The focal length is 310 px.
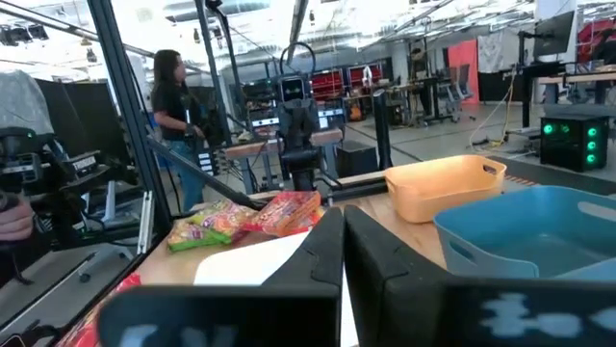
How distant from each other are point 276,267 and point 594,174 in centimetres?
348.6

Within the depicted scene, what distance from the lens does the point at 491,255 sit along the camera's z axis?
1.022 ft

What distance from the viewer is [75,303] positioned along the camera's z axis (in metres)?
1.947

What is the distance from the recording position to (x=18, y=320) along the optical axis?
186.9cm

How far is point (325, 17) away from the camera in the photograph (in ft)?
15.744

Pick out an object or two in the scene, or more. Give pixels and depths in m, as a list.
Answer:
- person (175,101): 2.202 m

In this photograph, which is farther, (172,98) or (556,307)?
(172,98)

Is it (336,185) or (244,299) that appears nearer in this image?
(244,299)

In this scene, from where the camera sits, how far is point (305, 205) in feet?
2.020

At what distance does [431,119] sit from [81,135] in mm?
5193

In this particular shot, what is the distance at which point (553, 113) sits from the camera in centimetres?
325.5

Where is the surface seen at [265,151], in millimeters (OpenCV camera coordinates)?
(-274, -135, 2055)

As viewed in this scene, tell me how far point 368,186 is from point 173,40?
15.098ft

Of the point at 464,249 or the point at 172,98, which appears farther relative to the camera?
the point at 172,98

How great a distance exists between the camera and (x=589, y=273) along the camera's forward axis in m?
0.305

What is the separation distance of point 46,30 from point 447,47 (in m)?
5.740

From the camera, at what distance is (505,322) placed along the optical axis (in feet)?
0.118

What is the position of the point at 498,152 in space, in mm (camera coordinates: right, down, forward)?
(2317, -237, 3766)
